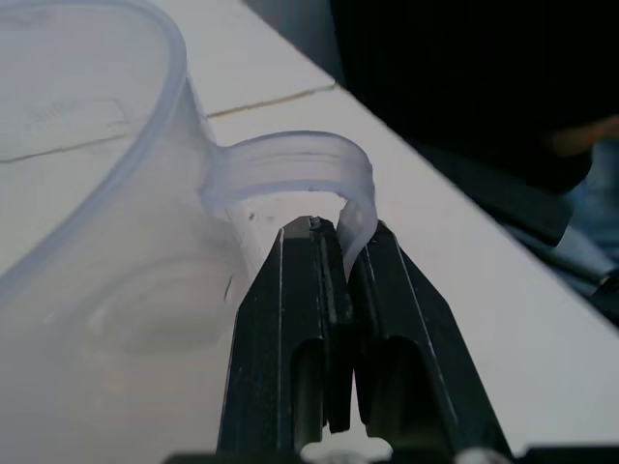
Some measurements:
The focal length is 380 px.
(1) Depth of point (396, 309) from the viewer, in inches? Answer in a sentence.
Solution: It's 2.4 inches away.
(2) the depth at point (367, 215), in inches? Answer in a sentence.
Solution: The depth is 2.8 inches.
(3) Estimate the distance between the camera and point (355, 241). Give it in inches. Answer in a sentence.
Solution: Its depth is about 2.8 inches.
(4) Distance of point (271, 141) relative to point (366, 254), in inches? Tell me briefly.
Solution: ~1.1 inches
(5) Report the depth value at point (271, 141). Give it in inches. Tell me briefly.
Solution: Depth: 2.9 inches.
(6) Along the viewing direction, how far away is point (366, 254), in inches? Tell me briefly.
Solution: Estimated at 2.7 inches.
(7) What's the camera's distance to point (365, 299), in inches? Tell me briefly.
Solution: Maybe 2.5 inches.
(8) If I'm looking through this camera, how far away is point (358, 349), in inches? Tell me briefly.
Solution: Roughly 2.5 inches from the viewpoint.
